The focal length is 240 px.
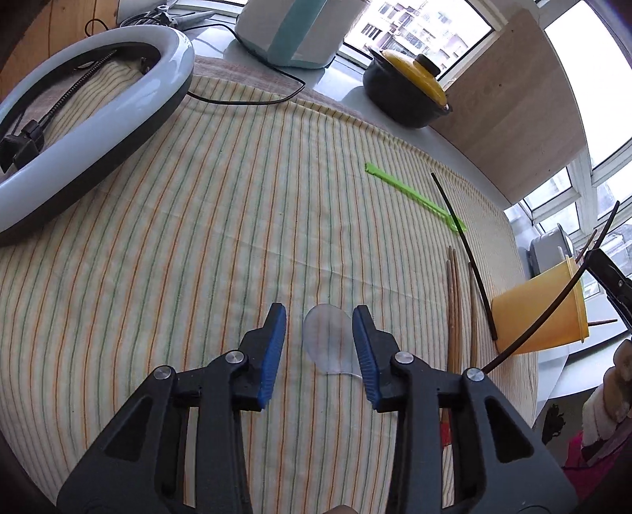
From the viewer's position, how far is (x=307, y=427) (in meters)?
0.116

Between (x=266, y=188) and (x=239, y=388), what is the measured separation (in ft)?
0.449

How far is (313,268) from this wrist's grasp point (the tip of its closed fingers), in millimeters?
39

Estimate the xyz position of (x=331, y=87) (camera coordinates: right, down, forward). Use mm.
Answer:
(22, -235, 299)

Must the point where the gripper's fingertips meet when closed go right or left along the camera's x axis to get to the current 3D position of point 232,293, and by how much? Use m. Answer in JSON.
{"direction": "left", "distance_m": 0.047}

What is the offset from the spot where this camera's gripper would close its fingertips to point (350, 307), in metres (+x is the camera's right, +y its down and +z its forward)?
(0.024, 0.005, 0.033)

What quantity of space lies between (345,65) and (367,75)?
0.306 feet

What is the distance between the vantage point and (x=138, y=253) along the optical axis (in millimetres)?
109

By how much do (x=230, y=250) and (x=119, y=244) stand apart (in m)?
0.070

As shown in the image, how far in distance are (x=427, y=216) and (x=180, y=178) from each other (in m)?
0.254

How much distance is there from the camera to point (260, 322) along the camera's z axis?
0.131 metres

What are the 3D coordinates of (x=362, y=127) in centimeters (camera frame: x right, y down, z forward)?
(5.7, -15.1, 27.1)

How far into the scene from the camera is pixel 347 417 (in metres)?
0.129

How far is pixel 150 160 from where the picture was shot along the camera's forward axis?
130mm

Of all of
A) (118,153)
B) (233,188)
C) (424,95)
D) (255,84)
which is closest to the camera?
(118,153)

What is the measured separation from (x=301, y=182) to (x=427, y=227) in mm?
154

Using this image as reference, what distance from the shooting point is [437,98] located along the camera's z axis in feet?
1.001

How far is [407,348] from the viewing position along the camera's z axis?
17.4 cm

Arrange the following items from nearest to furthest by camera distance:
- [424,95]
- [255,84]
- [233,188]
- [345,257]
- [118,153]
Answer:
[118,153] < [233,188] < [345,257] < [255,84] < [424,95]

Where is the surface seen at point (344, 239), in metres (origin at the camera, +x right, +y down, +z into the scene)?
(0.021, -0.008, 0.186)

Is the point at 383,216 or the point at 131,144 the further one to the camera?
the point at 383,216

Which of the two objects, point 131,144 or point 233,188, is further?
point 233,188

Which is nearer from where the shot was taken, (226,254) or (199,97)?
(226,254)

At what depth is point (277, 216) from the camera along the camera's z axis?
0.164 m

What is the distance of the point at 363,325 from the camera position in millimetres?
97

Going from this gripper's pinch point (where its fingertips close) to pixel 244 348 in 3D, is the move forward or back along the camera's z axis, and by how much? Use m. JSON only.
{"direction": "back", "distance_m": 0.051}

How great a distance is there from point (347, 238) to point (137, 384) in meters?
0.173
